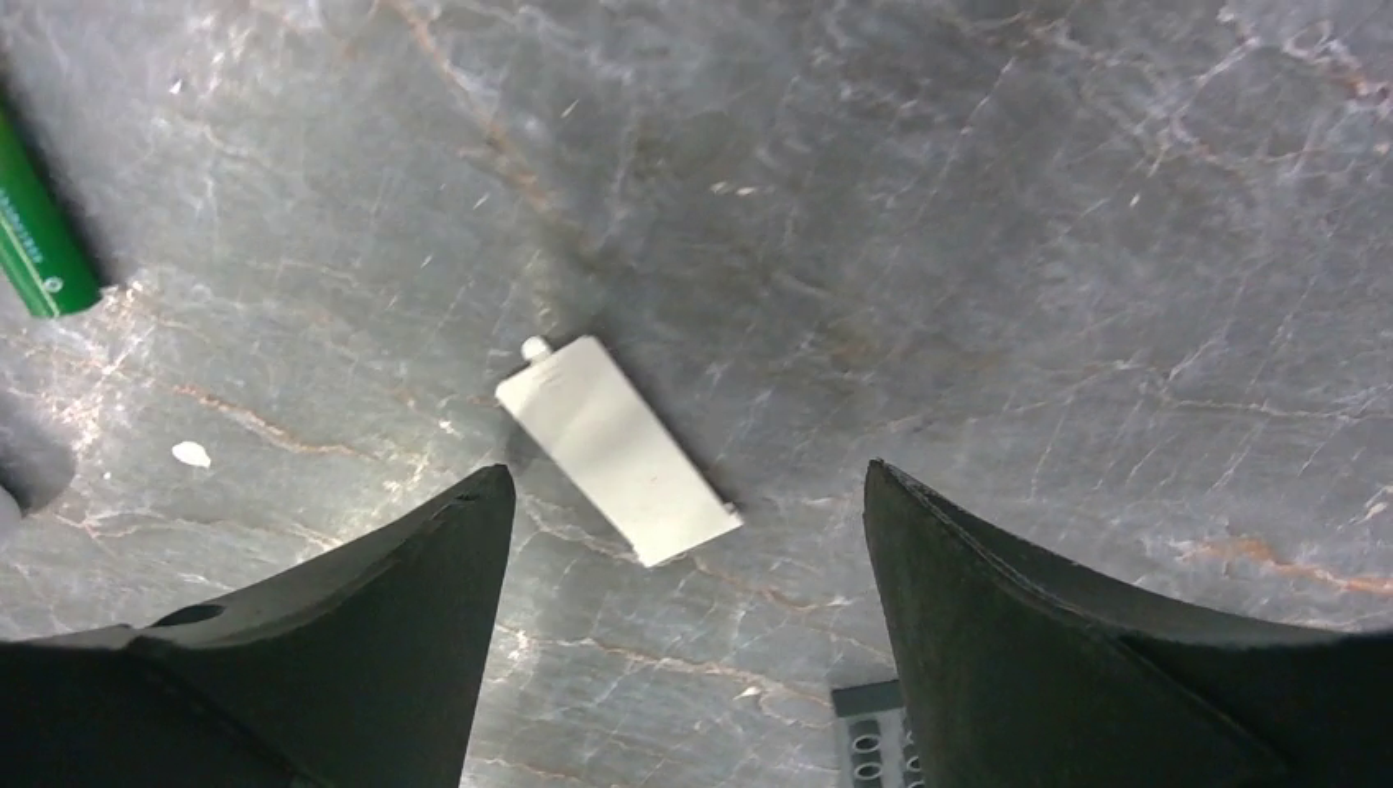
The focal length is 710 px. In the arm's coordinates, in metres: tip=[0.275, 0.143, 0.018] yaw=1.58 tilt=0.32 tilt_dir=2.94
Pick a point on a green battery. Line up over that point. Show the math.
Green battery: pixel (36, 247)
Where the gripper would land: (684, 454)
Gap right in the image ≈ -0.106 m
Gap up in the image ≈ 0.054 m
Image right, in the arm's axes = (cos(yaw), sin(yaw)) = (cos(1.58), sin(1.58)) = (-0.009, 1.000)
Image up, in the arm's axes = (-sin(yaw), cos(yaw)) = (-1.000, -0.009)
Move = gap right × image right + gap up × image up = -0.106 × (-0.009, 1.000) + 0.054 × (-1.000, -0.009) = (-0.053, -0.106) m
New position = tip + move = (0.275, 0.143) + (-0.053, -0.106) = (0.222, 0.037) m
Length of the move = √((-0.053)² + (-0.106)²) = 0.119 m
Lined up already (within 0.02 m)? 0.119 ≥ 0.02, so no
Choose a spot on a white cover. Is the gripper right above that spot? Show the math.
White cover: pixel (611, 447)
Where the gripper would land: (684, 454)
Gap right in the image ≈ -0.016 m
Gap up in the image ≈ 0.002 m
Image right, in the arm's axes = (cos(yaw), sin(yaw)) = (cos(1.58), sin(1.58)) = (-0.009, 1.000)
Image up, in the arm's axes = (-sin(yaw), cos(yaw)) = (-1.000, -0.009)
Move = gap right × image right + gap up × image up = -0.016 × (-0.009, 1.000) + 0.002 × (-1.000, -0.009) = (-0.002, -0.016) m
New position = tip + move = (0.275, 0.143) + (-0.002, -0.016) = (0.273, 0.127) m
Length of the move = √((-0.002)² + (-0.016)²) = 0.016 m
Lined up (within 0.02 m)? 0.016 < 0.02, so yes
